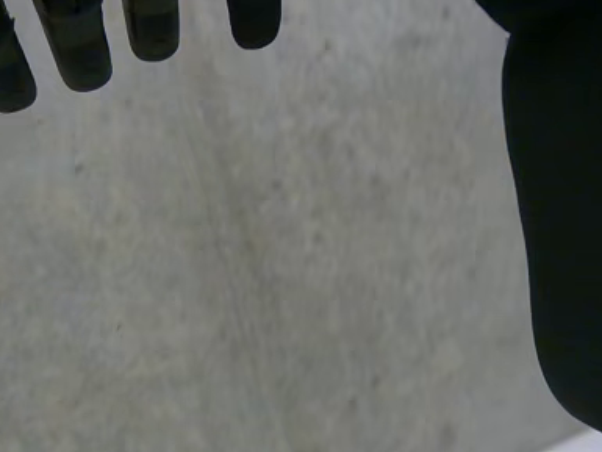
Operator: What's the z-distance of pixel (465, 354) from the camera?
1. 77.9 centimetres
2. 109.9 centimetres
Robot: 1
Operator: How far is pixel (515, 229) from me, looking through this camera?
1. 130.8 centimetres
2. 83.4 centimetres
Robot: 2
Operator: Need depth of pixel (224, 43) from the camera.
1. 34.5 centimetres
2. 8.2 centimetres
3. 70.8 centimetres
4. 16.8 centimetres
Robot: 3
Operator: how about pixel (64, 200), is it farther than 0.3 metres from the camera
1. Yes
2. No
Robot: 1
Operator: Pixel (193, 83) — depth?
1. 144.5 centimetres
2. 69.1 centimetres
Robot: 2
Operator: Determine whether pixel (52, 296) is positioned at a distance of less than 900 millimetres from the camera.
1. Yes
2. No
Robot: 1
